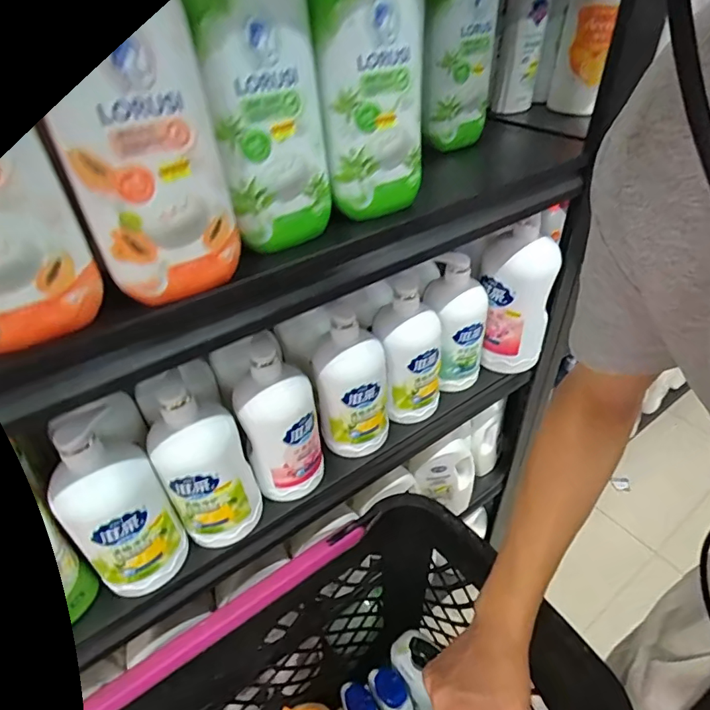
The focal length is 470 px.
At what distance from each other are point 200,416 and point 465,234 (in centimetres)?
35.3

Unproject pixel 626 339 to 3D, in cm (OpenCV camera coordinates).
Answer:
(18.8, -1.1, 32.6)

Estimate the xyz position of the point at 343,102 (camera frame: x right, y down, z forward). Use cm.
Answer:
(-1.0, -21.5, 40.1)

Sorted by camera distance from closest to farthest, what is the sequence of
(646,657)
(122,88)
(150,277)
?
(122,88) → (150,277) → (646,657)

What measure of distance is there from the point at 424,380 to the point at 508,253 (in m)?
0.214

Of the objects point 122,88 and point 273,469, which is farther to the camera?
point 273,469

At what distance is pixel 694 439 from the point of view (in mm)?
1524

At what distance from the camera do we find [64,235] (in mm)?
318

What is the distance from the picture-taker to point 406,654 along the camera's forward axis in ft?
2.302

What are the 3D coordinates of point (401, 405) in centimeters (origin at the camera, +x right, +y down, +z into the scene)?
(6.7, 7.3, 68.3)

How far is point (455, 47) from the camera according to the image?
1.781 feet

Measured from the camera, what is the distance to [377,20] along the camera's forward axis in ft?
1.240

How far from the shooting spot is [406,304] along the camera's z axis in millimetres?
622

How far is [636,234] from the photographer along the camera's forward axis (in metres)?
0.246

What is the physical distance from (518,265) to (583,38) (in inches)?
12.84

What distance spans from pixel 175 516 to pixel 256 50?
0.476 m

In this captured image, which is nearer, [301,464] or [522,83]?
[301,464]

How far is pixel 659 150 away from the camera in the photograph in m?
0.215

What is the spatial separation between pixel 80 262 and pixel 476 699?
1.609 feet

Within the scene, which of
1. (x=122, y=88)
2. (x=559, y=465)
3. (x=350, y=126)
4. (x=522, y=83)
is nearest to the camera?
(x=122, y=88)

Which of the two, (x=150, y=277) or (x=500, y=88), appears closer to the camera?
(x=150, y=277)

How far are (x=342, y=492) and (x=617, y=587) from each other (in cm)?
122.0

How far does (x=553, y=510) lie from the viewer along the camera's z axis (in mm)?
466
